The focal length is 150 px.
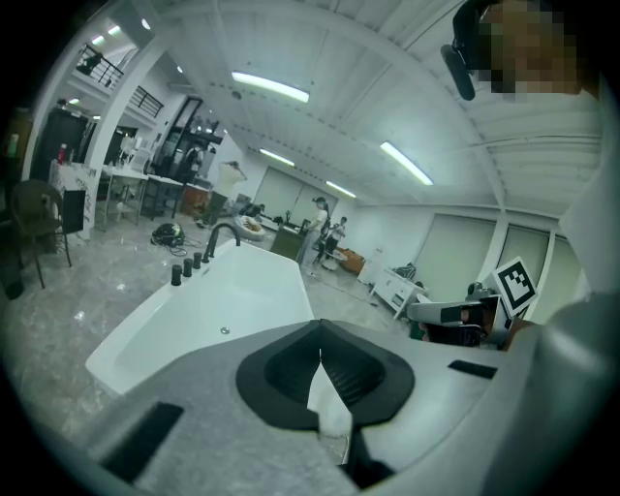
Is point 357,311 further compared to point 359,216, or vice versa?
point 359,216

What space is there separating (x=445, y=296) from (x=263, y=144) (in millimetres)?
6685

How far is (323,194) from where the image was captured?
5.967 m

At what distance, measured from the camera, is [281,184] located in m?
5.728

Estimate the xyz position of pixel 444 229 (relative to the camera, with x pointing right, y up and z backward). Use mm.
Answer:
(2941, 468, -2698)

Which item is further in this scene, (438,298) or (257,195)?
(257,195)

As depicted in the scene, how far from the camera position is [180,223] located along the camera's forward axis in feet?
8.112

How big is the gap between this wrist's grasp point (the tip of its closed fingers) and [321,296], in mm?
2329

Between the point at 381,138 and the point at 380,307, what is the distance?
131.00 inches

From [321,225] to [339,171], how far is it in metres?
2.473

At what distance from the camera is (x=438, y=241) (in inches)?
108.72

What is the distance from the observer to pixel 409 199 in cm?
366.0

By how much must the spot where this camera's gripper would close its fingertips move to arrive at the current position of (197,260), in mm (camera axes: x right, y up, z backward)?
(-651, -4, -563)

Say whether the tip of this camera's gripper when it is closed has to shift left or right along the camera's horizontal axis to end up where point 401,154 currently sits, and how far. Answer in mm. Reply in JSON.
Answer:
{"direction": "right", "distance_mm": 1305}

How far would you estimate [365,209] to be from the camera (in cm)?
592.2

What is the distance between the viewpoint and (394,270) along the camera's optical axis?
3116mm

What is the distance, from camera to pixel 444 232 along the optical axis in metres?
2.685

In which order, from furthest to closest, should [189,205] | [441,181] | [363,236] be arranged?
1. [363,236]
2. [189,205]
3. [441,181]

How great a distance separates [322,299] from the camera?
224.4 centimetres

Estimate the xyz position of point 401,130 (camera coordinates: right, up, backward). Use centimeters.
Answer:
(131.2, 181.8, -167.0)

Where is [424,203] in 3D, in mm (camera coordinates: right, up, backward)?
(2816, 1177, -3172)

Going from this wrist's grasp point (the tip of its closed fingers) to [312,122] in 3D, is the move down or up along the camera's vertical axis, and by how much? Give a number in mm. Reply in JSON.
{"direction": "up", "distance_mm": 2641}

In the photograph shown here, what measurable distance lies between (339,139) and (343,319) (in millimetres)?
3420

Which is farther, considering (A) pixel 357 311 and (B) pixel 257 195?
(B) pixel 257 195

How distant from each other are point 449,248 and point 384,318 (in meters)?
2.037

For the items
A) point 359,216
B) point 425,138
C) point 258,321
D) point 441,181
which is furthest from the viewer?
point 359,216

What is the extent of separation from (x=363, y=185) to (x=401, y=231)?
1930 mm
